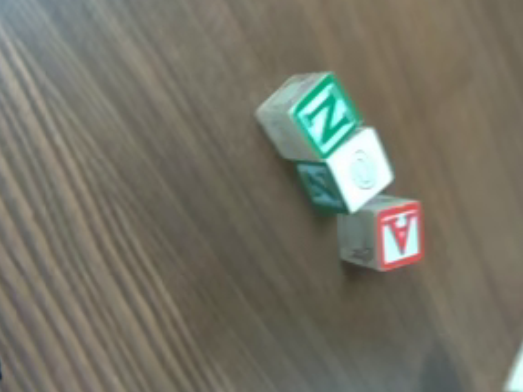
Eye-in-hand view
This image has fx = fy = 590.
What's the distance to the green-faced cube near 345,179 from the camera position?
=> It's about 26.7 centimeters away.
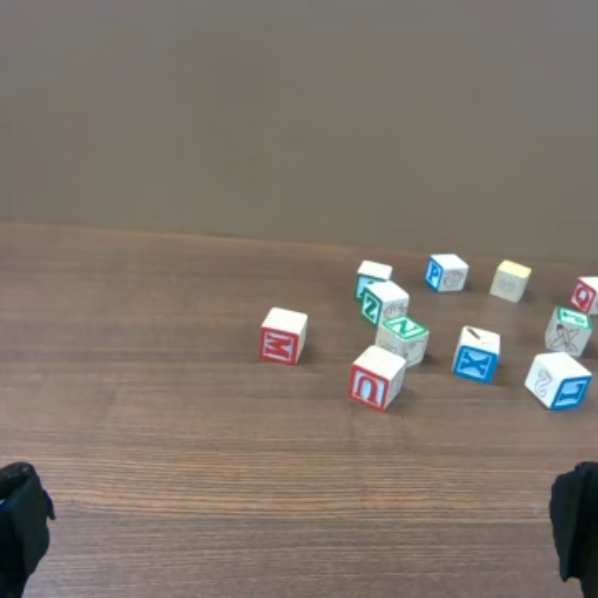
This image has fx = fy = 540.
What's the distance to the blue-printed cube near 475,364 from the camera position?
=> It's about 42.2 centimeters away.
